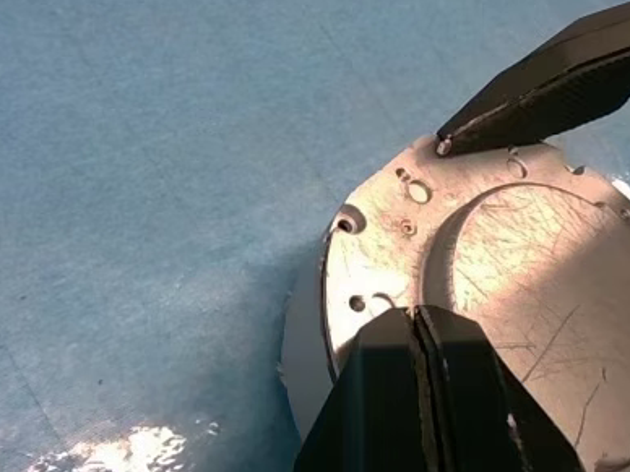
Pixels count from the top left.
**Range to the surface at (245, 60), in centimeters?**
The camera is 18.3 cm from the surface at (245, 60).

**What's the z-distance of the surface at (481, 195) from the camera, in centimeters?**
12.2 cm from the camera.

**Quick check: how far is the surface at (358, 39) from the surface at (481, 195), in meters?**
I'd say 0.099 m.

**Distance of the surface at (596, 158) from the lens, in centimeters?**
Roughly 21.9 cm.

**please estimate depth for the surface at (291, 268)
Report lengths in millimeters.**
About 161 mm.

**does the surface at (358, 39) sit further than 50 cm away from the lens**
no

